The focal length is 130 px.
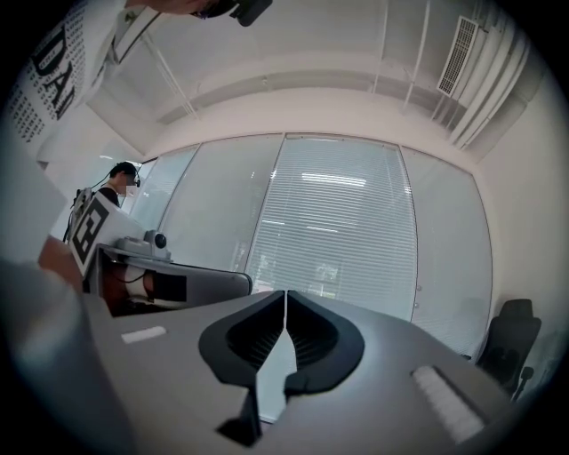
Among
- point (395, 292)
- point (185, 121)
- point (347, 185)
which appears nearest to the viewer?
point (395, 292)

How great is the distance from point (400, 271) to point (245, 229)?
3.275ft

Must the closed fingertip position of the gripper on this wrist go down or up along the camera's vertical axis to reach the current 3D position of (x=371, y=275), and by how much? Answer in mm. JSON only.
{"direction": "down", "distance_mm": 236}

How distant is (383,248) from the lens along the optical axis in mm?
692

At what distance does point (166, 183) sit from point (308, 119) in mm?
1591

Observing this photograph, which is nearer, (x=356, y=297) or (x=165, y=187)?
(x=356, y=297)

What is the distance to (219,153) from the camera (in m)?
1.11

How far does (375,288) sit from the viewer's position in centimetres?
63.8

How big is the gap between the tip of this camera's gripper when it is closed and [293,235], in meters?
0.69

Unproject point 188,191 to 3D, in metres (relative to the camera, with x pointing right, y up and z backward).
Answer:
(-0.881, 0.305, -1.043)

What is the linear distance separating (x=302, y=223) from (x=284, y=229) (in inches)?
4.70

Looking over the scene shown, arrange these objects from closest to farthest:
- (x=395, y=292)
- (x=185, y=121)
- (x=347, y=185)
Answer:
1. (x=395, y=292)
2. (x=347, y=185)
3. (x=185, y=121)

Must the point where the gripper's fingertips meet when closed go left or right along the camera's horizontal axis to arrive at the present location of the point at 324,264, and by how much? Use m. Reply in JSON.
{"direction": "right", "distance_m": 0.223}

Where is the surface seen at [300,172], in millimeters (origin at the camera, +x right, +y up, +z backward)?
(110, 371, -913)

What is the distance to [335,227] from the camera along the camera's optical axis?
0.77m

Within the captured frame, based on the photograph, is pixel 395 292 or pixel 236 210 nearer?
pixel 395 292

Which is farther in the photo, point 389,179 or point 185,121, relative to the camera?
point 185,121

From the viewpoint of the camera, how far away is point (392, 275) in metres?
0.64

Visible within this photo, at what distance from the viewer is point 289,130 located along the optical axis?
1043mm

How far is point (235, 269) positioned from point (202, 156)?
116.3 centimetres

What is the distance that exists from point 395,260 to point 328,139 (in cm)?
102.5

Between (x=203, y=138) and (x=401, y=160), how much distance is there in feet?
6.51

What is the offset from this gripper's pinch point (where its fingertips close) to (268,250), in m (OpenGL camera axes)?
(-0.092, -0.097, -0.685)

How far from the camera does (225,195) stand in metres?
0.96

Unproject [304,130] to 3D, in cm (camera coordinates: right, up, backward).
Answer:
(16.5, 82.2, -101.6)

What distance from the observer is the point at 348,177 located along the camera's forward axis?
0.85 metres

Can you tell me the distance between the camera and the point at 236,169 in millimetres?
1014
